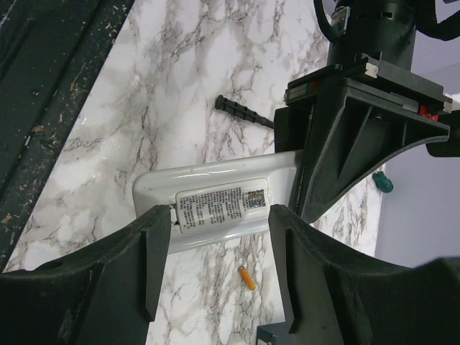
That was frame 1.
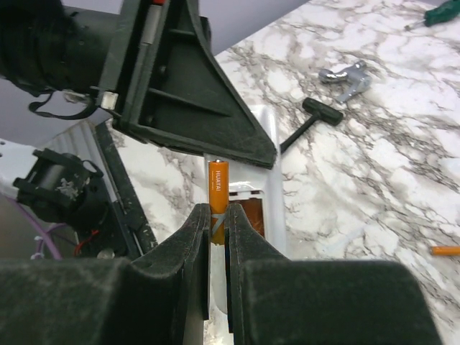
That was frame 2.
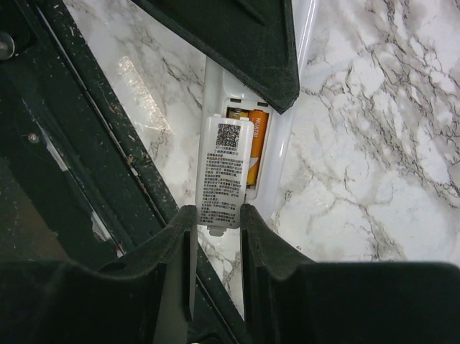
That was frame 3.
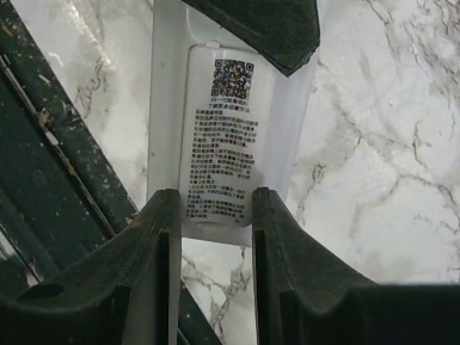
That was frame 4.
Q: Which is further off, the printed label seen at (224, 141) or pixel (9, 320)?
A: printed label seen at (224, 141)
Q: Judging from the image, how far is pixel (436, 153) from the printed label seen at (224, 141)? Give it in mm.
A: 232
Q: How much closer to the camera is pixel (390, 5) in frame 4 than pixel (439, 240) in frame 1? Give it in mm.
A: 324
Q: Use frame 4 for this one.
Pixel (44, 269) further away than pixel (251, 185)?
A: Yep
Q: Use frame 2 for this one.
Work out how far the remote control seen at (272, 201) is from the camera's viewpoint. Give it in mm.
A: 172
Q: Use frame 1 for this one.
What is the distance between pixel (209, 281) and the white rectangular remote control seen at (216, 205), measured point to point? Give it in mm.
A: 281
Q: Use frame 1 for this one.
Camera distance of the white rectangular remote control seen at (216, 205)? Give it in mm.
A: 160
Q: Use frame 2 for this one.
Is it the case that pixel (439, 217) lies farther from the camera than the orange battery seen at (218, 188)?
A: Yep
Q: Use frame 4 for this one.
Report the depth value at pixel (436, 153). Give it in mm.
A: 320
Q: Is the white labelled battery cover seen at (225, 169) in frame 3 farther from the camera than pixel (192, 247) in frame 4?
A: Nope
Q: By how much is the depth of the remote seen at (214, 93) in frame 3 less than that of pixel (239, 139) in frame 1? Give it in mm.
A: 316
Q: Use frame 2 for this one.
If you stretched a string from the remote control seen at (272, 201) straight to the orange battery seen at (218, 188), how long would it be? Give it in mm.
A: 46
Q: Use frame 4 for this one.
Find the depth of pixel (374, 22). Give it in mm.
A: 294
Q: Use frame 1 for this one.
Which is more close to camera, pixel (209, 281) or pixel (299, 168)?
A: pixel (299, 168)
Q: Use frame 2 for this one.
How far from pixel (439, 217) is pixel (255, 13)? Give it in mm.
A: 611
